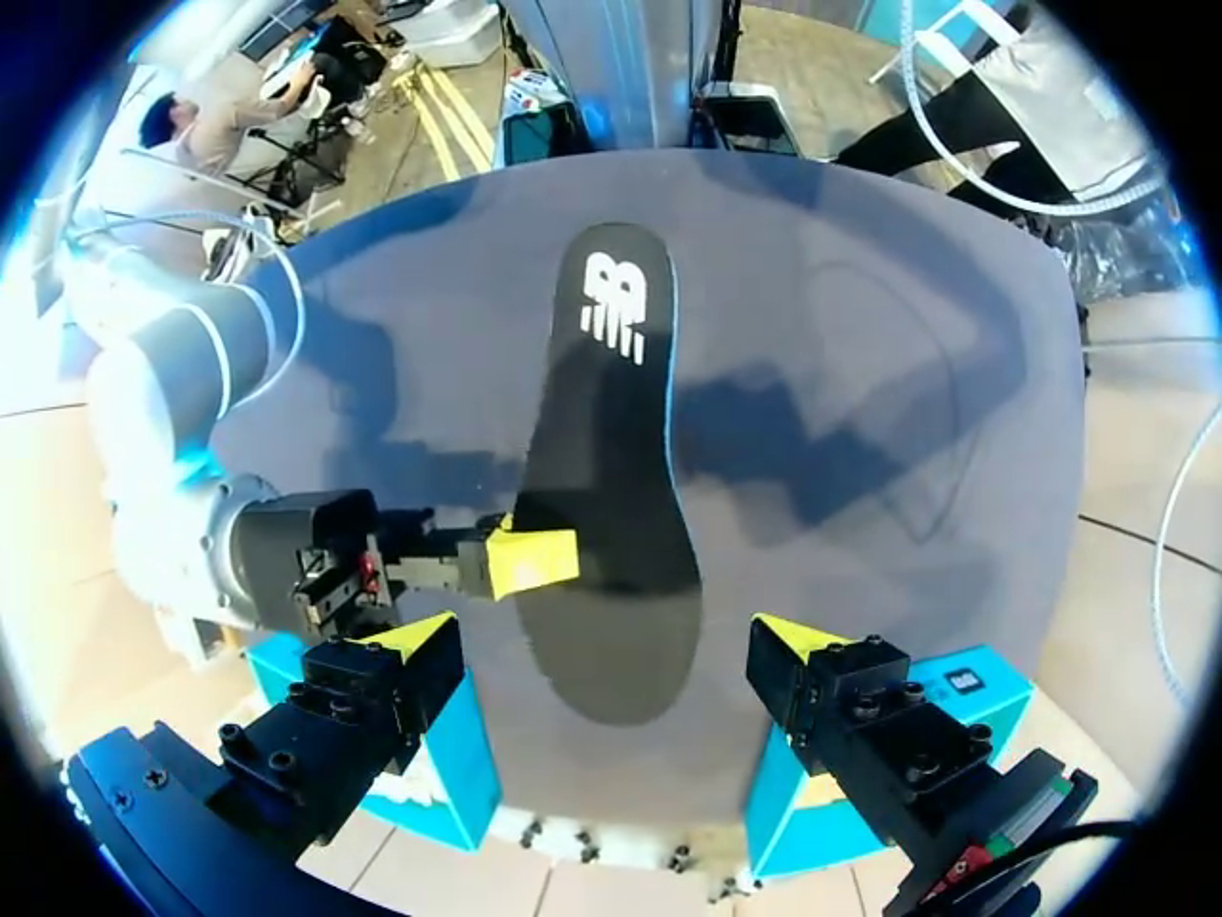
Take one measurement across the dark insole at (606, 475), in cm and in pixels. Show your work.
Actual size ~ 6.5 cm
Opposite edges: (523, 479), (670, 472)
Apparent size = sqrt((670 - 523)**2 + (479 - 472)**2) = 147 px
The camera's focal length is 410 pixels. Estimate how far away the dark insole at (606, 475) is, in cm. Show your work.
Depth = focal length * actual size / apparent size = 410 * 6.5 / 147 = 18.1 cm
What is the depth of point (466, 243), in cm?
40.9
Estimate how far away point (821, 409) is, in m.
0.38
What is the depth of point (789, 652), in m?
0.07
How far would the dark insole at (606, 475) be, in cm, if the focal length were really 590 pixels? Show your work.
Depth = focal length * actual size / apparent size = 590 * 6.5 / 147 = 26.1 cm
